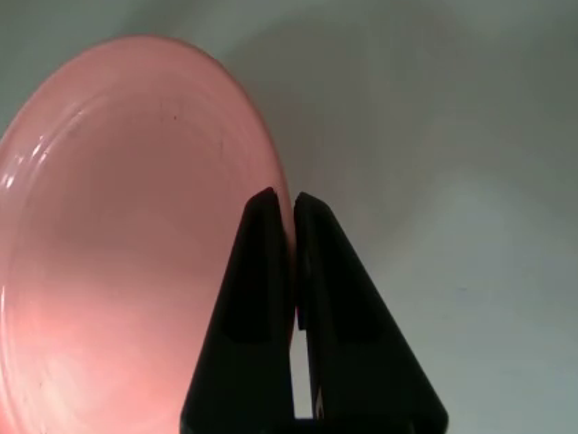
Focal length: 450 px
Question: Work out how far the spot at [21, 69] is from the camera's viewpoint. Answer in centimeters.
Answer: 27.6 centimeters

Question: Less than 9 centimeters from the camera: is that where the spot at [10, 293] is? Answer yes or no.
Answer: no

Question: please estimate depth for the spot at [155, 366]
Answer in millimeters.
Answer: 147 millimeters

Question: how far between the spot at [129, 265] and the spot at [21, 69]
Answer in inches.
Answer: 7.9 inches

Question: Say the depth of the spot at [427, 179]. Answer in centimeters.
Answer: 20.3 centimeters

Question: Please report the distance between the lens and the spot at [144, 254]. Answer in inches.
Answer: 6.1 inches

